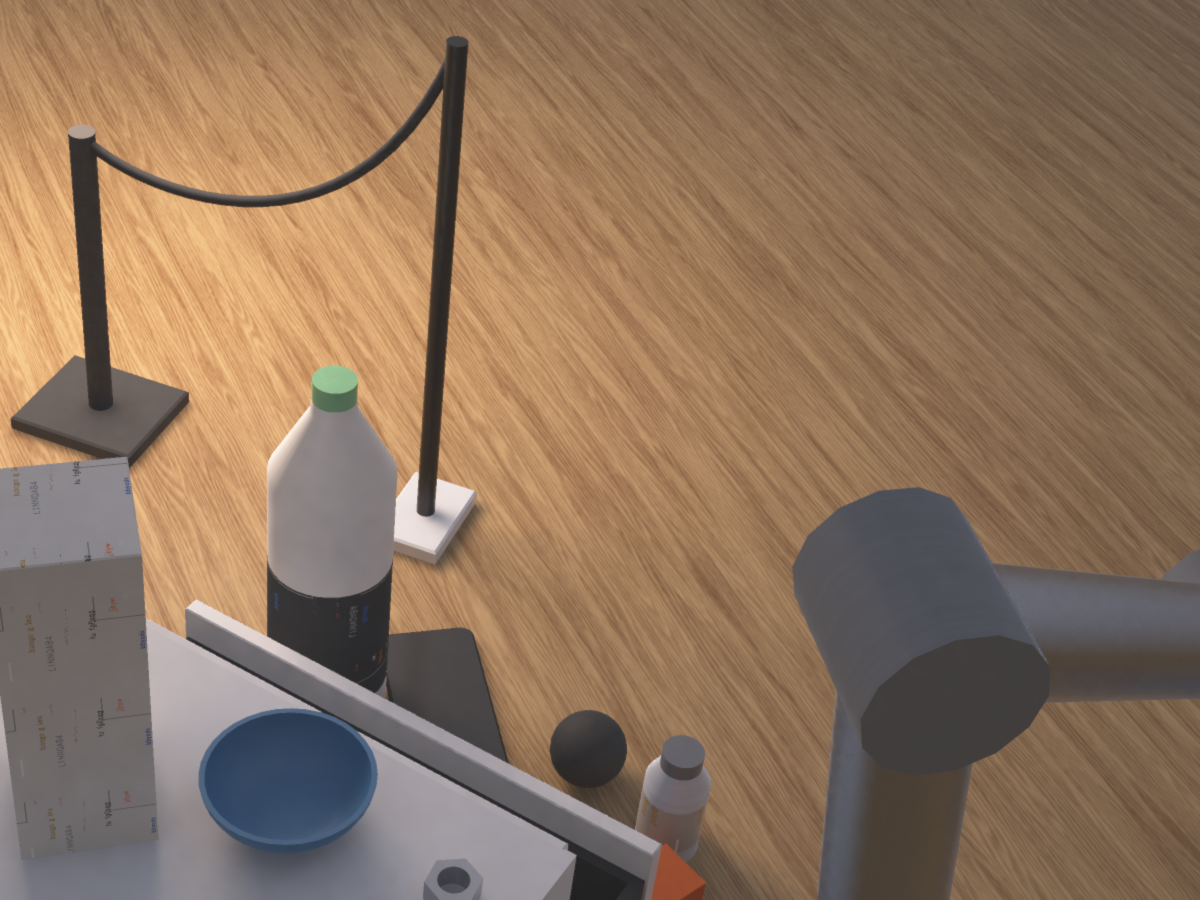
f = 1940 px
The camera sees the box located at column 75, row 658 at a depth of 0.9 metres.
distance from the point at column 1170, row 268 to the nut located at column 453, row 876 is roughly 1.4 metres
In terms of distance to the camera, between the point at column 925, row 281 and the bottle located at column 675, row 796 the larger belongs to the point at column 925, row 281.
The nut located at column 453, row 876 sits 1.0 metres from the camera.
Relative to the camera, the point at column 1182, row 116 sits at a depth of 2.3 metres.
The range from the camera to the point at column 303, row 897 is 1.0 metres.
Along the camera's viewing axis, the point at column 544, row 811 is 1.2 metres out.
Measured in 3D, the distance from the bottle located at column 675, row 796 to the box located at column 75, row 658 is 0.6 metres.
